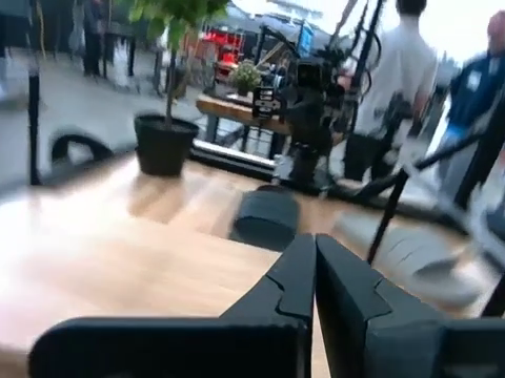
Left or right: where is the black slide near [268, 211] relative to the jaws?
Left.

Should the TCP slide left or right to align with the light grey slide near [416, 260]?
Right.

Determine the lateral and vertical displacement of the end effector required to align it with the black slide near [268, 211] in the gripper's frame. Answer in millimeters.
Left: 42 mm and down: 149 mm.

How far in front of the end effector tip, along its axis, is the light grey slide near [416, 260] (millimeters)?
Around 337 mm.

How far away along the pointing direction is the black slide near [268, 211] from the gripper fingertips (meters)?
Around 0.379 m.

